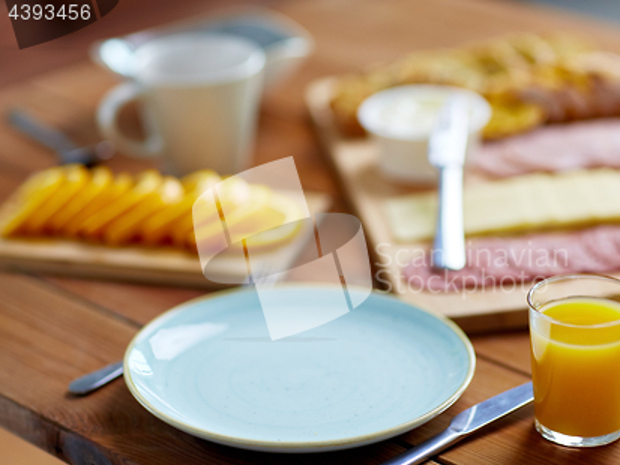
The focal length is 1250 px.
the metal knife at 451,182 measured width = 1.8 cm
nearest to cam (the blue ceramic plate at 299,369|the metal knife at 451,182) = the blue ceramic plate
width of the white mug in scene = 11.8 cm
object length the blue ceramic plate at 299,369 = 21.0 cm
